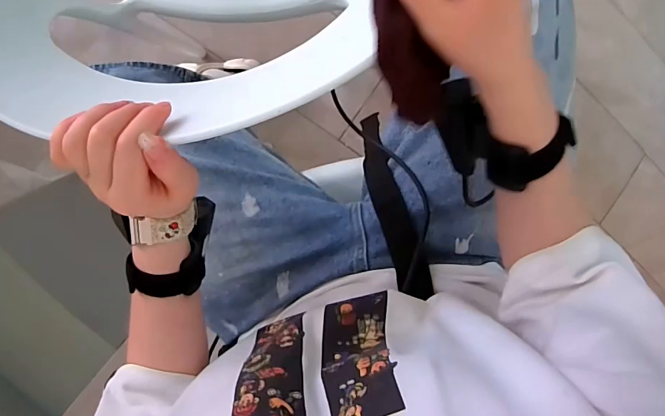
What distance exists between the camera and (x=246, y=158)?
0.49 m

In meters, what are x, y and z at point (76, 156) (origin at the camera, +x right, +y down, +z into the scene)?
(-0.140, -0.024, 0.210)

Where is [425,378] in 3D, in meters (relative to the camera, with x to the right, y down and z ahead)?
(0.059, 0.106, 0.252)

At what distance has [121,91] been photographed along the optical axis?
277 millimetres

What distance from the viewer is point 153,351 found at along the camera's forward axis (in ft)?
1.11

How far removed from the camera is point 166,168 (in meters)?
0.22

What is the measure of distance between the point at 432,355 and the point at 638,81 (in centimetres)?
107.1

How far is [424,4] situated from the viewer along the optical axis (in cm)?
18.4

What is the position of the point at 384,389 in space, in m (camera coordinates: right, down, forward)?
(0.035, 0.115, 0.259)

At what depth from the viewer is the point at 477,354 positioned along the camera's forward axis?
254 millimetres

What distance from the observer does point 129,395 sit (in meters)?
0.33

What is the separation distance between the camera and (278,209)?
0.46 metres

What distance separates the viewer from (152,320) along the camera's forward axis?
13.02 inches
